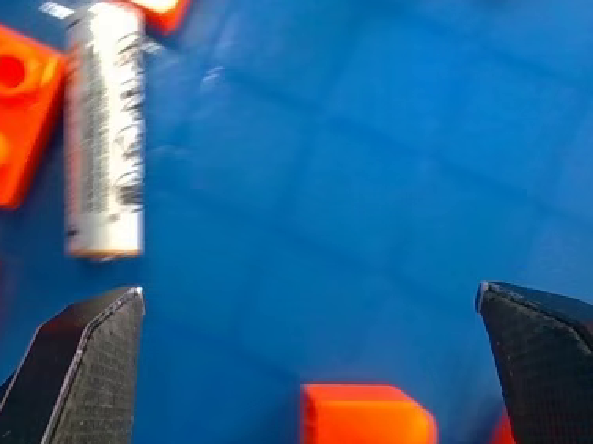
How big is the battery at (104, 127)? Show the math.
Actual size ≈ 4.6 cm
Endpoints: (104, 0), (104, 259)
Size in pixels = 259 − 0 = 259 px
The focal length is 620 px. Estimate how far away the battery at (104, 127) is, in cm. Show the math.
Depth = focal length × actual size / size in pixels = 620 × 4.6 / 259 = 11.0 cm
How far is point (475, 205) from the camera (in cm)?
12.9
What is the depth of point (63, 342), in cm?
7.6
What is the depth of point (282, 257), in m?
0.12
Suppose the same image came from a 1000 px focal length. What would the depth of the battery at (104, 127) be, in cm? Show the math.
Depth = focal length × actual size / size in pixels = 1000 × 4.6 / 259 = 17.8 cm
